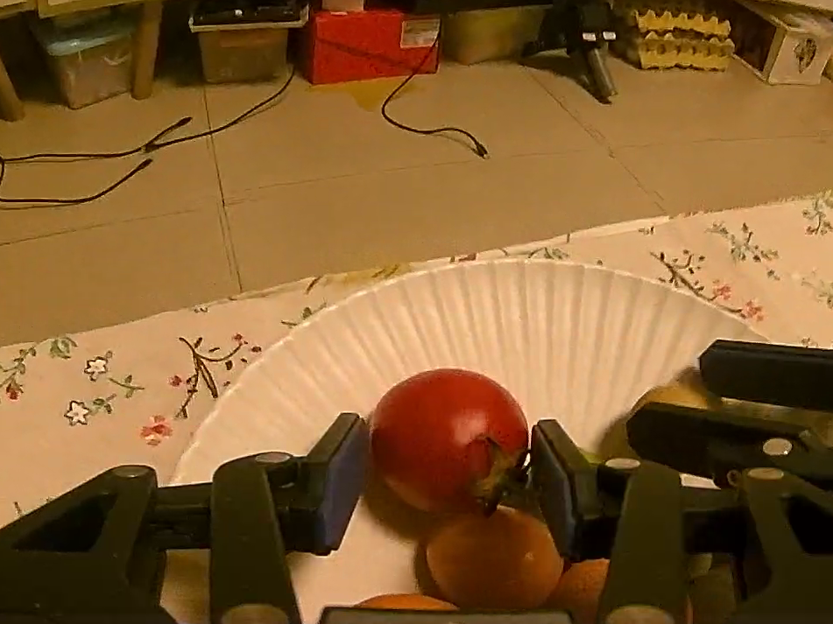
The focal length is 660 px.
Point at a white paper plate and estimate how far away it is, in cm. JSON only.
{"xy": [578, 340], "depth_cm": 20.7}
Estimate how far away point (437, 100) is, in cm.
104.5
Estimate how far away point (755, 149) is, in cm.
113.6
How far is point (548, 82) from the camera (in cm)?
115.7
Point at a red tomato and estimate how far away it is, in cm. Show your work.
Pixel: (447, 431)
Opposite edges: (449, 368), (449, 511)
Span in the image = 511 - 368 = 143 px
Real span ≈ 3.4 cm
Distance from the camera = focal length × real span / span in the image = 660 × 3.4 / 143 = 15.7 cm
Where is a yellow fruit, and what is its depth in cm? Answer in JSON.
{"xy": [495, 562], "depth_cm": 15.1}
